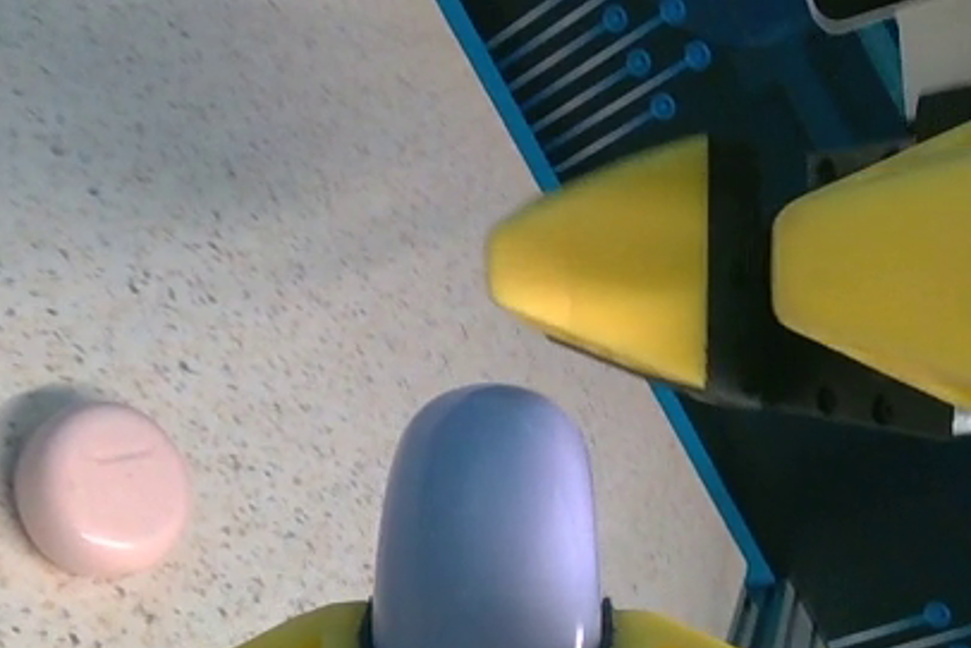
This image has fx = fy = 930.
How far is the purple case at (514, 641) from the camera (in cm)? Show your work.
Physical size: about 1.9 cm
Opposite edges: (373, 632), (599, 647)
Apparent size = sqrt((599 - 373)^2 + (647 - 632)^2) = 226 px
Depth = focal length * physical size / apparent size = 930 * 1.9 / 226 = 7.8 cm
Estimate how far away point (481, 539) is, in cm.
7.7
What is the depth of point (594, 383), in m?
0.58
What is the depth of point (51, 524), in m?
0.24
